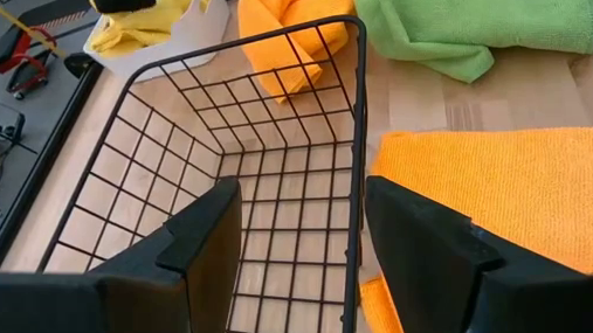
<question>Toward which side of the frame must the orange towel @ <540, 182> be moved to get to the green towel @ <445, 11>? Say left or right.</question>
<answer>Left.</answer>
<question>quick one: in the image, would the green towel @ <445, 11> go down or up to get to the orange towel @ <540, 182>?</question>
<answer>Down.</answer>
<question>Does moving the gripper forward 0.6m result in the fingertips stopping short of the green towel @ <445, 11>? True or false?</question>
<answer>False.</answer>
